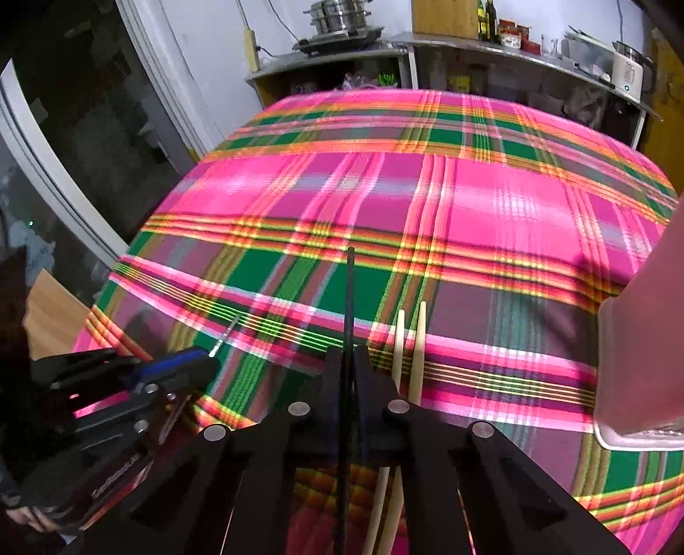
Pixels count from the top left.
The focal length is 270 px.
> How much distance separates the camera from pixel (424, 70)? Reply in plain English.
In camera coordinates, pixel (424, 70) has a depth of 96.0 centimeters.
> Tell me how far into the scene pixel (190, 211) sits, measured from the camera. Reply in plain English.
Along the camera's viewing axis, pixel (190, 211) is 26.6 centimeters out.
> depth of pixel (157, 319)
Reply in plain English.
The estimated depth of pixel (157, 319) from the camera is 18.9 centimeters.
